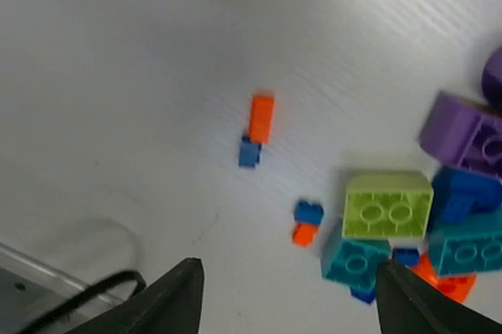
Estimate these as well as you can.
Estimate how far the purple lego at (x=467, y=136) sits to the left or right of the gripper tips.
right: 9.0 centimetres
how far do I still have to push forward to be even with the purple lego at (x=467, y=136)
9.9 centimetres
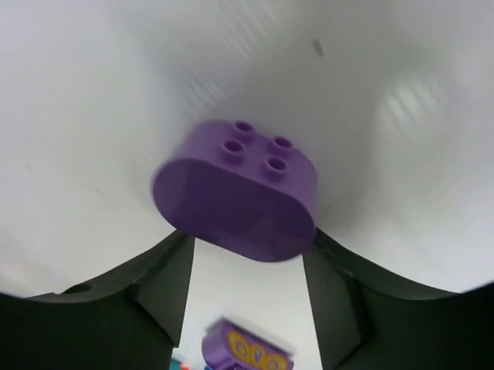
Estimate how far the purple lego at (x=235, y=188) sits to the left or right of the gripper tips.
left: 0.3 centimetres
